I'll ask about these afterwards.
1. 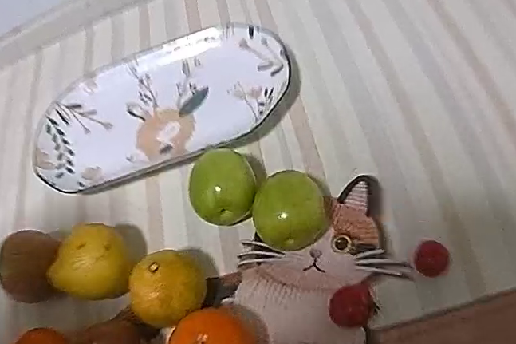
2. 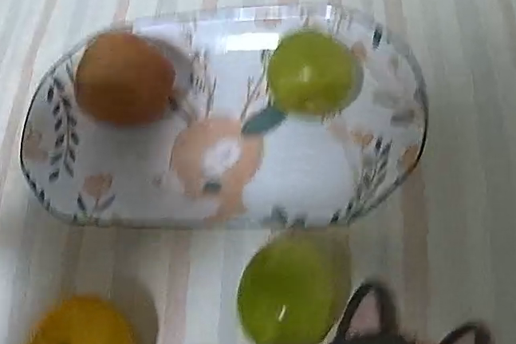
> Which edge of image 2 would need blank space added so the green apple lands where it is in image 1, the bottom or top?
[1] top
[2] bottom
1
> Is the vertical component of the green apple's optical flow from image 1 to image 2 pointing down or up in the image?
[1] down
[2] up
2
